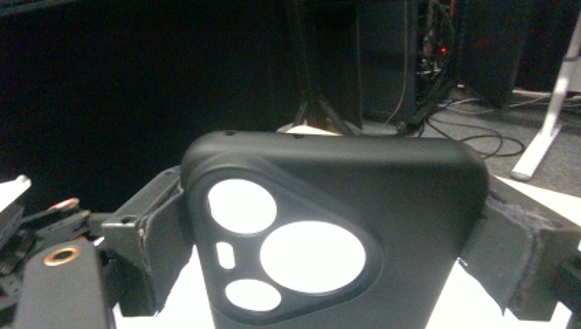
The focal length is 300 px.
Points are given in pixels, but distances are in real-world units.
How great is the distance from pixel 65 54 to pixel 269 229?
100.7 centimetres

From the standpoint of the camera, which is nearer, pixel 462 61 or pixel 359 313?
pixel 359 313

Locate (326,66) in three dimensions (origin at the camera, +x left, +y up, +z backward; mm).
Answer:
(-187, 492, -1507)

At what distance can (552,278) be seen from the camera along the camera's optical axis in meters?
0.066

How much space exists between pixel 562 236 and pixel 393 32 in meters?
1.443

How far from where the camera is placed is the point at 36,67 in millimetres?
775

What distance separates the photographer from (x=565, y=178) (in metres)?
1.229

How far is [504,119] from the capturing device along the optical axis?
1.638 metres

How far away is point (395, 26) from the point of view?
1292 mm

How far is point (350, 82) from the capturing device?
1.477 meters

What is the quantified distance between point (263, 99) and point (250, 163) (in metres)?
1.458

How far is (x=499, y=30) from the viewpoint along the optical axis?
1.404m

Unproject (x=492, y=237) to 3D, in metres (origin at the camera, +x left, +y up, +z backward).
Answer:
(-0.050, -0.018, -0.073)

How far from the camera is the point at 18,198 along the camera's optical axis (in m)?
0.268

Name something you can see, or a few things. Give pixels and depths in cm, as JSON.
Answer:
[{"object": "black phone case", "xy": [329, 226], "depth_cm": 7.8}]

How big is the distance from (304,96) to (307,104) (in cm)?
4.6

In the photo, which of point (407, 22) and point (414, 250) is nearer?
point (414, 250)

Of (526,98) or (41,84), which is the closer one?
(41,84)
